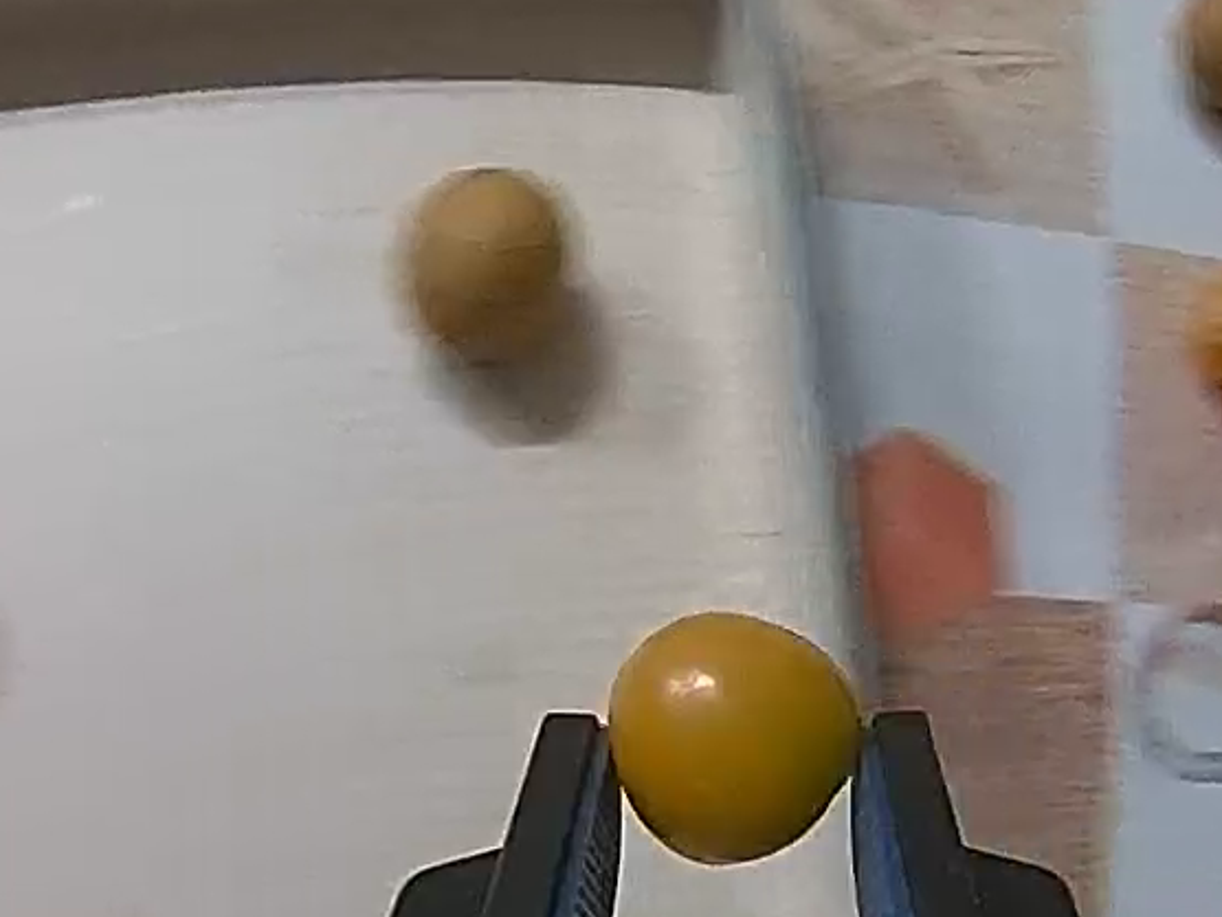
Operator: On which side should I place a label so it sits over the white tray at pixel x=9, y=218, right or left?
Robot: left
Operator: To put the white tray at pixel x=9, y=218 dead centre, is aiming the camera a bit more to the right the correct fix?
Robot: no
